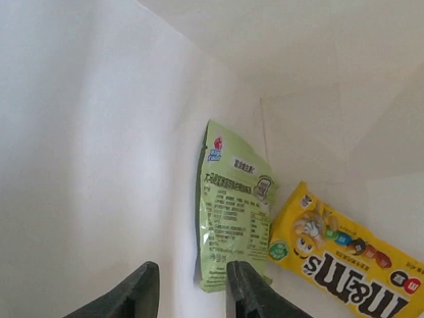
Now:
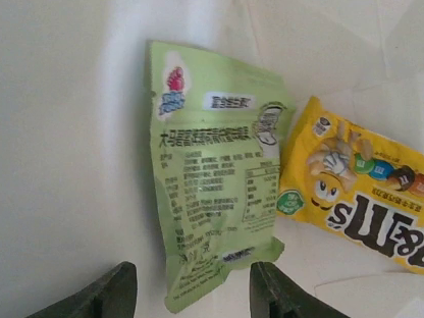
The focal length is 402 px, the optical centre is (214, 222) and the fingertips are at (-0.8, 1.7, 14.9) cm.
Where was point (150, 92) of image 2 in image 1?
[205, 146]
